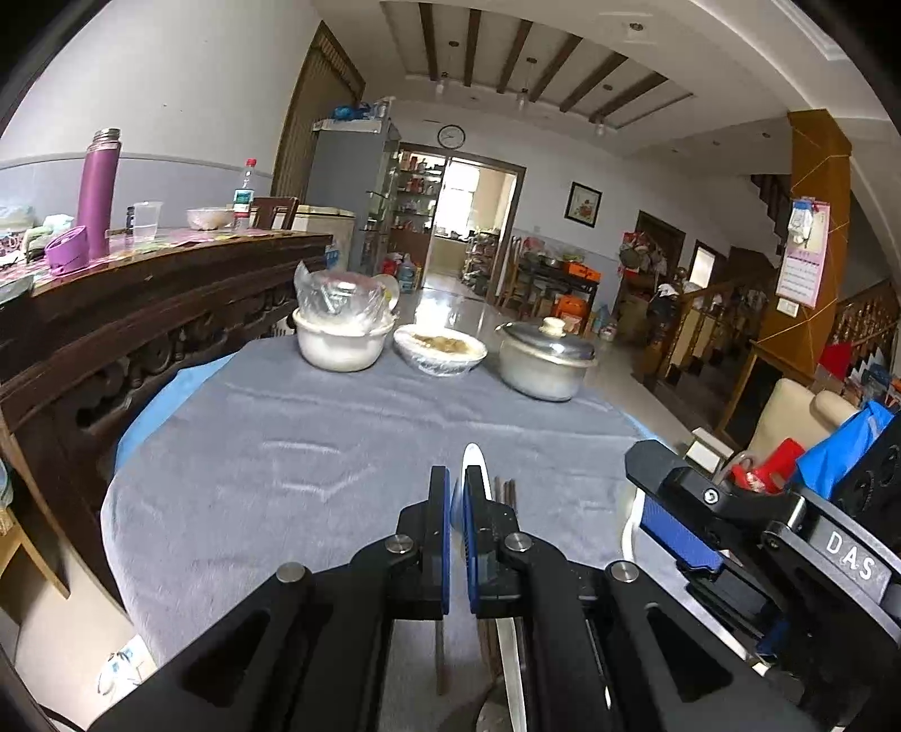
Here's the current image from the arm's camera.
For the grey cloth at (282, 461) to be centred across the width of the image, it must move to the right.
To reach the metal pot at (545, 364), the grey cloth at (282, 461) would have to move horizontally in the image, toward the right.
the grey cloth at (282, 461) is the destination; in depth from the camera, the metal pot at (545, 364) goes closer
